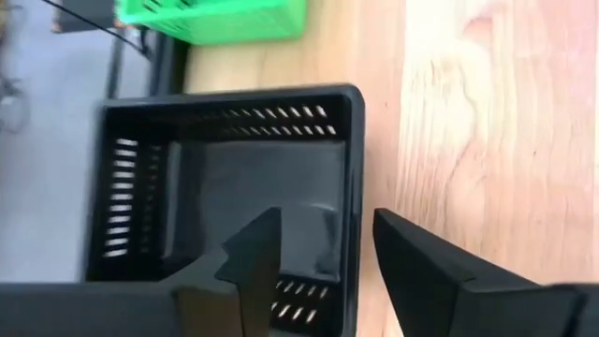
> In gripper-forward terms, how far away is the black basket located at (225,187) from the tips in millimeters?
about 85 mm
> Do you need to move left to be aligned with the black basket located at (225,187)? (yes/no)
yes
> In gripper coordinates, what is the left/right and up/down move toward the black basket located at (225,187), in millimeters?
left: 61 mm / down: 22 mm
